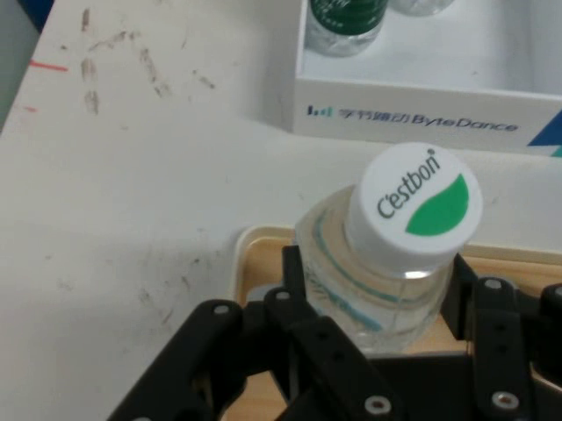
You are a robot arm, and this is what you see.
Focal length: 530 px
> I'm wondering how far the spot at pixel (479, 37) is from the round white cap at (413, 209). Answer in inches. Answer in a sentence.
The direct distance between the round white cap at (413, 209) and the spot at pixel (479, 37) works out to 14.1in.
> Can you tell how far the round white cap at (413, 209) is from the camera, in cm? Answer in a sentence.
Measured from the camera, the round white cap at (413, 209) is 14.2cm away.
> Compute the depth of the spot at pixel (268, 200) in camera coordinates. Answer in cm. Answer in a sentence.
The estimated depth of the spot at pixel (268, 200) from the camera is 40.0cm.
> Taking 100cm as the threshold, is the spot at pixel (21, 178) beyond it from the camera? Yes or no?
no
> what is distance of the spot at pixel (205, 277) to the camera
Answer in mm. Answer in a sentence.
The depth of the spot at pixel (205, 277) is 381mm.
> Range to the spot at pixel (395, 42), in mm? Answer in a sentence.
The distance between the lens and the spot at pixel (395, 42) is 442mm.
